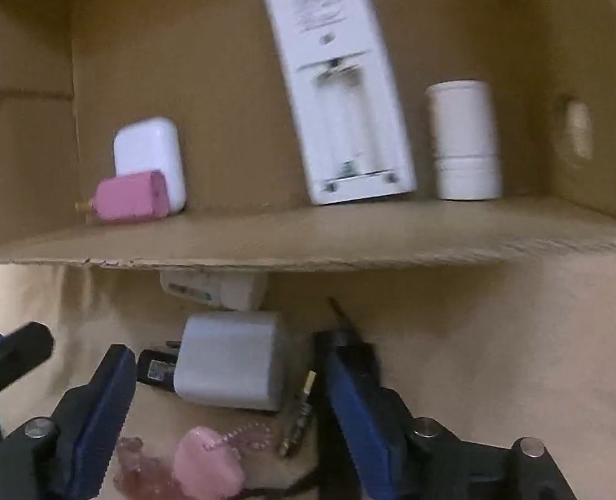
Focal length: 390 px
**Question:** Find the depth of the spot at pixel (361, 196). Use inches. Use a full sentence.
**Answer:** Looking through the camera, the spot at pixel (361, 196) is about 6.3in away.

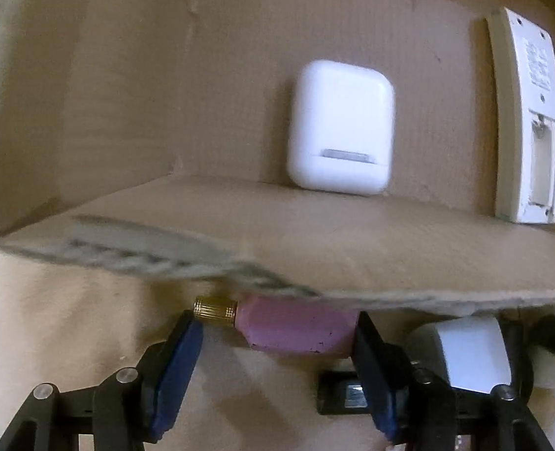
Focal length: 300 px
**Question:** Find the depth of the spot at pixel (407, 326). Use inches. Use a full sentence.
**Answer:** Looking through the camera, the spot at pixel (407, 326) is about 4.6in away.

